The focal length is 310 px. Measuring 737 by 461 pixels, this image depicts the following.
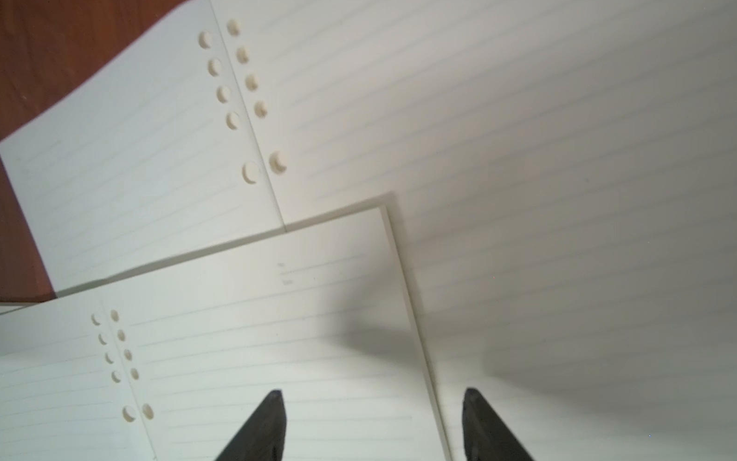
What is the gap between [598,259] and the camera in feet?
0.303

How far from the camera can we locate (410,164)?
4.11 inches

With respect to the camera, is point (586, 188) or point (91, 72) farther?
point (91, 72)

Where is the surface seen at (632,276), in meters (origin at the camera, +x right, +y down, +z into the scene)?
(0.080, 0.013, 0.090)

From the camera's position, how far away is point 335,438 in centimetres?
13.1

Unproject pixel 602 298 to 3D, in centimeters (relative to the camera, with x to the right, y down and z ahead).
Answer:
(7.3, 2.0, 9.3)

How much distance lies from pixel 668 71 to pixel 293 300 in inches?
5.38

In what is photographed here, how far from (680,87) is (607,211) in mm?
35

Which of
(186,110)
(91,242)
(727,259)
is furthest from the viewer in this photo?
(91,242)

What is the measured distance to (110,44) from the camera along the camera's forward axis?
0.442ft

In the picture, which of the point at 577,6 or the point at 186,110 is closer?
the point at 577,6

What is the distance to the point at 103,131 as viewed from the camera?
5.59 inches

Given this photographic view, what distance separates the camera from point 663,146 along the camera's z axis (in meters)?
0.083

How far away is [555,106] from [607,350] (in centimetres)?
7.3

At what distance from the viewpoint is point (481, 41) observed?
0.093 m

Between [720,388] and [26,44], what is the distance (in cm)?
29.4

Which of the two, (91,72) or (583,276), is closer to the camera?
(583,276)

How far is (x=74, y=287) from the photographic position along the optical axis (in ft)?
0.535

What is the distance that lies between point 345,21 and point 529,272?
0.319ft

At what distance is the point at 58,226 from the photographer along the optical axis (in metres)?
0.159

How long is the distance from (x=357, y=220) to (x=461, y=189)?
0.122 ft

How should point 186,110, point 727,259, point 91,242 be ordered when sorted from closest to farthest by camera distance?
1. point 727,259
2. point 186,110
3. point 91,242

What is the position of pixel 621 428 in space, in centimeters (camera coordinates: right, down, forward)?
(8.3, 6.1, 9.8)
